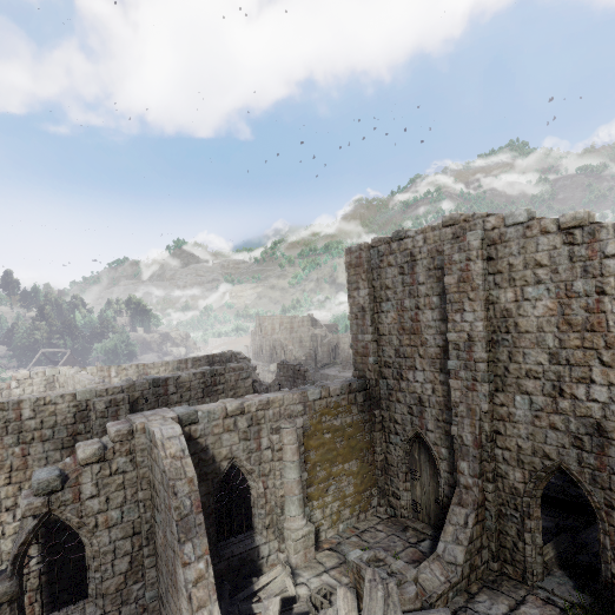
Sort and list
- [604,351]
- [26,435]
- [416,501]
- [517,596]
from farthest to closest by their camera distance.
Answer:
[416,501] → [26,435] → [517,596] → [604,351]

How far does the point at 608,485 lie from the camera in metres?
10.3

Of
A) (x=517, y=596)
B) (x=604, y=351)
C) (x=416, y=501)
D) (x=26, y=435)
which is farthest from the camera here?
(x=416, y=501)

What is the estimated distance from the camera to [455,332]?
13.3 metres

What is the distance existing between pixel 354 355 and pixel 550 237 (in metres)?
8.82

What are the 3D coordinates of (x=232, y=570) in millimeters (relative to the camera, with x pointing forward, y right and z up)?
(12112, -2556, -8980)

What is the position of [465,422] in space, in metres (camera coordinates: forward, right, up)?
(12.94, 5.36, -3.97)

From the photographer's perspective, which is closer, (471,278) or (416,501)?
(471,278)

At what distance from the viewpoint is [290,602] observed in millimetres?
11006

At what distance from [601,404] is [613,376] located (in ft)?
2.72

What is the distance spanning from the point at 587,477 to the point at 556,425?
1.49 metres

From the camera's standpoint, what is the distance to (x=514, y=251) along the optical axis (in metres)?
12.2

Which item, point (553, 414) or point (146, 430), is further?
point (553, 414)

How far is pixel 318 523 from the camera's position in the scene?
14.4 meters

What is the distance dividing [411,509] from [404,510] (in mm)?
306

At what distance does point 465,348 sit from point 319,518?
8.63m

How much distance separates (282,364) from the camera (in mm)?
38002

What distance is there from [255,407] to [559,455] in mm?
9433

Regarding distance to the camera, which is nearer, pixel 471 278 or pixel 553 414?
pixel 553 414

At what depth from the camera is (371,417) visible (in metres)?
16.6

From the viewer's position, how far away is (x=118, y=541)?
10106mm

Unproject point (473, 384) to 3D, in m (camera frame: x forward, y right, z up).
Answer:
(12.82, 5.50, -2.64)

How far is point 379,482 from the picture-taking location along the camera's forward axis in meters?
16.4
